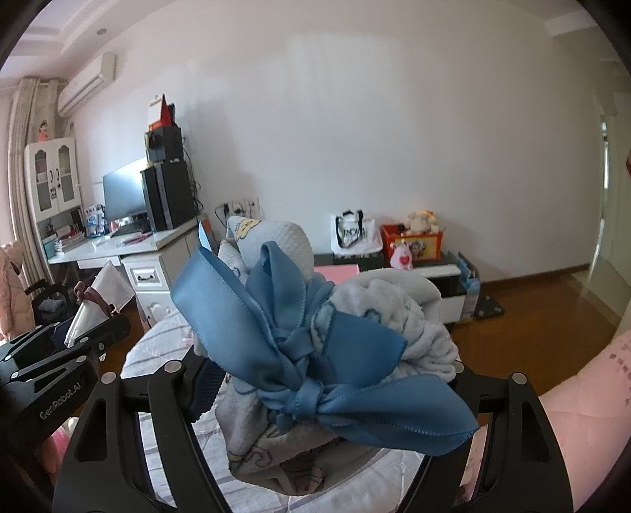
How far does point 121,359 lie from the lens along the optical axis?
1278 millimetres

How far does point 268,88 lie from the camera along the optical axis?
1252mm

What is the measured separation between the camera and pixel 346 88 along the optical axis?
48.47 inches

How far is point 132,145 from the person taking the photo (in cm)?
140.9

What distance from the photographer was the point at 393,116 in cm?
127.6

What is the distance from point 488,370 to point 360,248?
42.48 inches

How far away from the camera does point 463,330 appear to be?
1324 mm

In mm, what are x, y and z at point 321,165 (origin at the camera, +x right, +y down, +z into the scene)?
(58, -547, 1429)

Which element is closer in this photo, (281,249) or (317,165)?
(281,249)

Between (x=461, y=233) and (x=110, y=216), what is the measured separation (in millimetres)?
2778

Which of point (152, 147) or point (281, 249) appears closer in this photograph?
point (281, 249)

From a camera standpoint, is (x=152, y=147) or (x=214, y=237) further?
(x=214, y=237)

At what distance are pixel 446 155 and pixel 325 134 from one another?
0.808 metres

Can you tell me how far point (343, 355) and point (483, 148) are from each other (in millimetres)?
1885

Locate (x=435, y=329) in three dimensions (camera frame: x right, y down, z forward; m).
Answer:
(0.039, 0.024, 0.068)

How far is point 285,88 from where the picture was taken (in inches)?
49.19

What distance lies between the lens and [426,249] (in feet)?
4.486
